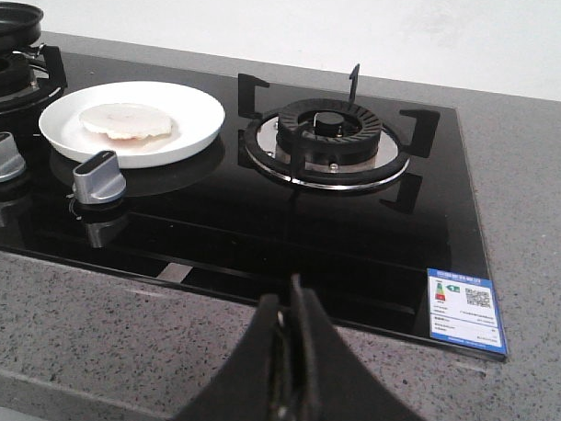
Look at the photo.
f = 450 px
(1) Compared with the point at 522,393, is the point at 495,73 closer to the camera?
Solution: No
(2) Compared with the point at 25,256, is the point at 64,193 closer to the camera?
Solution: No
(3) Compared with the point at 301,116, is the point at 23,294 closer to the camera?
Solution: Yes
